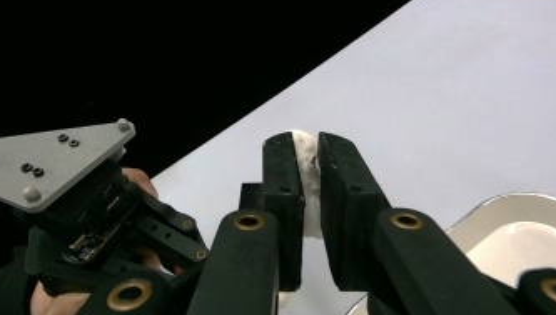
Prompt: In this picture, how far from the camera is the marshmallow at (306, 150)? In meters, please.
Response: 0.119 m

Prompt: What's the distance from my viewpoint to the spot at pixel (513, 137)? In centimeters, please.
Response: 26.4 cm

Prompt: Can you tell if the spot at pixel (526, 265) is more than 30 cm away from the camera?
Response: No

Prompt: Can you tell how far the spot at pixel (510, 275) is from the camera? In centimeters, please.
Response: 19.9 cm

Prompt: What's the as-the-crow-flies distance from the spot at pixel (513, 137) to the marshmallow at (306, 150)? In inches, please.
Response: 8.6 in

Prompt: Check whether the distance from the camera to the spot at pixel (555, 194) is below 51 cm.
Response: Yes

